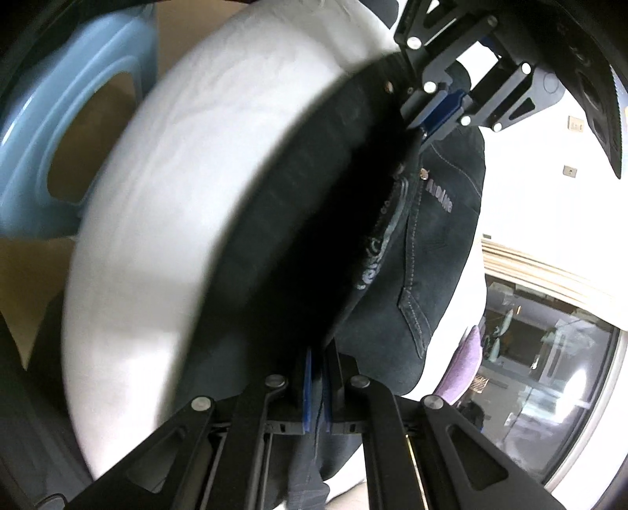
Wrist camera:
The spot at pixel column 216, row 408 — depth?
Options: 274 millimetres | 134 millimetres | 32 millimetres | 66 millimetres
66 millimetres
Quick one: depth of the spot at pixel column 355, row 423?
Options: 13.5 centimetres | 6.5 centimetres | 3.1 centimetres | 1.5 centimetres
6.5 centimetres
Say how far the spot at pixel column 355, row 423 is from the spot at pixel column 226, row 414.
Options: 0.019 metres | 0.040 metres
0.040 metres
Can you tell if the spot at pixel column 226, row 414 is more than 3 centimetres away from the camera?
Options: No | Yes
Yes
